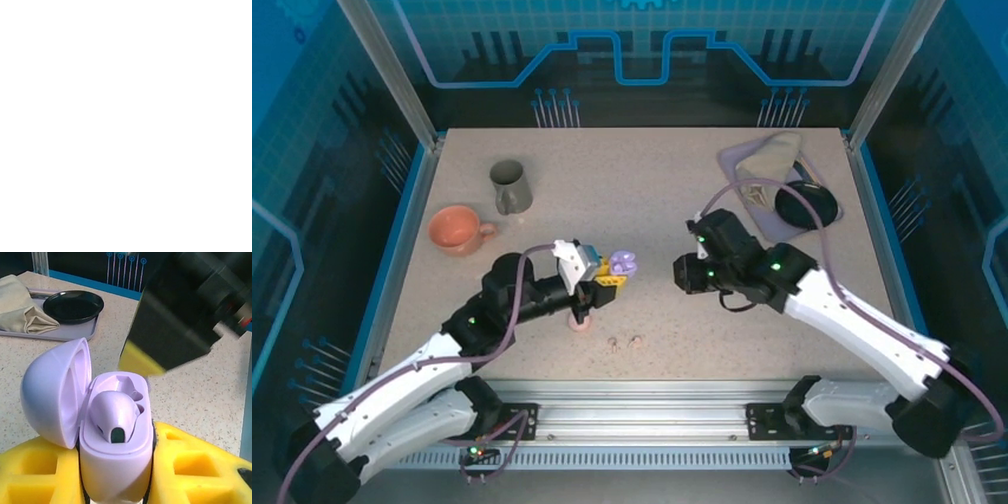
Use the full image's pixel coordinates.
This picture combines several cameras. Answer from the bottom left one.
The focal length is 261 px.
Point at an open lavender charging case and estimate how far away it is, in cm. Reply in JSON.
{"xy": [113, 451], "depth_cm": 6.2}
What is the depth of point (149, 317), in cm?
17.1
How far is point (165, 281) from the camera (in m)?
0.169
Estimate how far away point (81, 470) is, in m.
0.067
